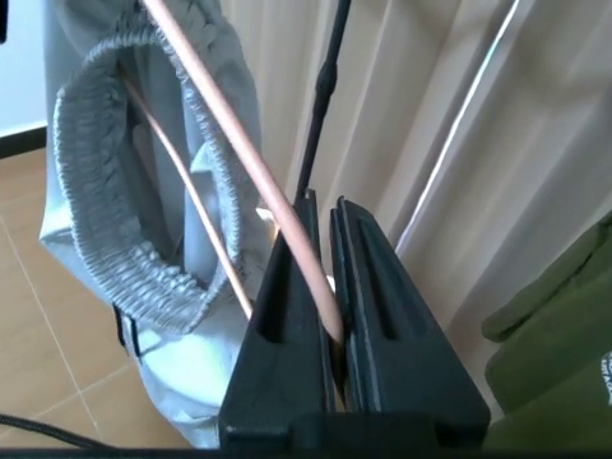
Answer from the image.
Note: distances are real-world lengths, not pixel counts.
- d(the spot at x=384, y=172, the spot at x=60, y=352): 101.5 centimeters
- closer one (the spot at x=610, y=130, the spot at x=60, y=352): the spot at x=610, y=130
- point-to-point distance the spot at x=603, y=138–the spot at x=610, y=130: 1.5 centimeters
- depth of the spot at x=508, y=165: 78.5 centimeters
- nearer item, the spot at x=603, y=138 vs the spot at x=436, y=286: the spot at x=603, y=138
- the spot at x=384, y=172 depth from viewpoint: 99.0 centimeters
